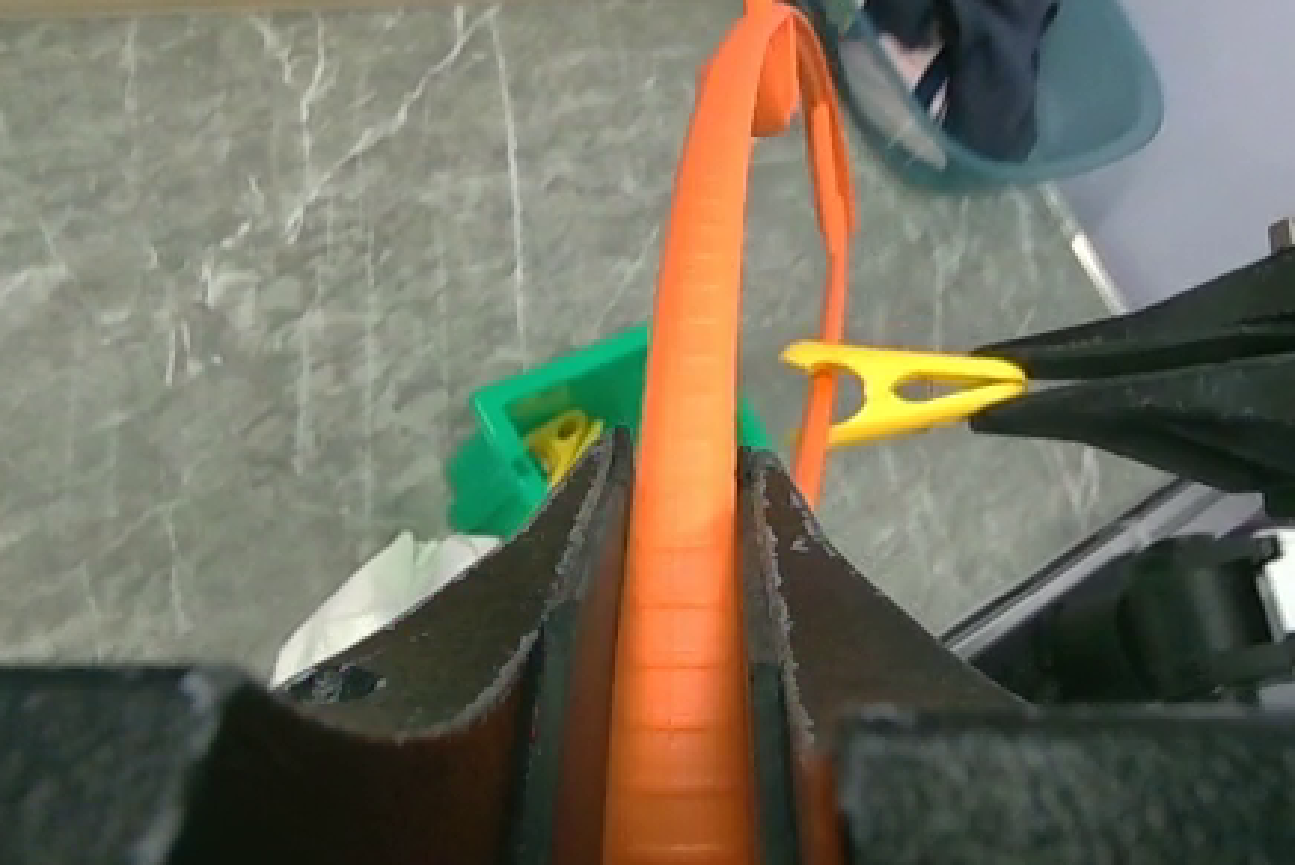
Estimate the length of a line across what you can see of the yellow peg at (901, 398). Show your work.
Real size ≈ 1.9 cm
Edge pixels: (899, 432), (905, 352)
Apparent size = sqrt((905 - 899)^2 + (432 - 352)^2) = 80 px
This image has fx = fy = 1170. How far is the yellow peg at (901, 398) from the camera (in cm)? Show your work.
Depth = focal length * real size / apparent size = 1170 * 1.9 / 80 = 27.8 cm
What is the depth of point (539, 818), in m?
0.078
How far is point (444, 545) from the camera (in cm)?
50.8
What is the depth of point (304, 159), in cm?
55.5
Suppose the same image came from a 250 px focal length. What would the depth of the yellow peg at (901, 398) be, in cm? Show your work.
Depth = focal length * real size / apparent size = 250 * 1.9 / 80 = 5.9 cm
